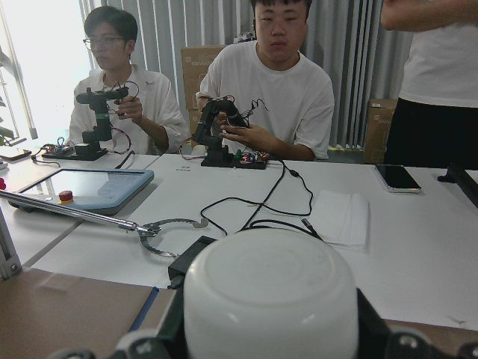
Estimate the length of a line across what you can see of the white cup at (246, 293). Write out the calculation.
Real size ≈ 5.7 cm
Edges: (184, 293), (355, 293)
Size in the image = 355 − 184 = 171 px
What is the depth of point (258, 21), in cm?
112.1
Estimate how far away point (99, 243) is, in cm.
69.7
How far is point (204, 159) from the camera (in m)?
1.114
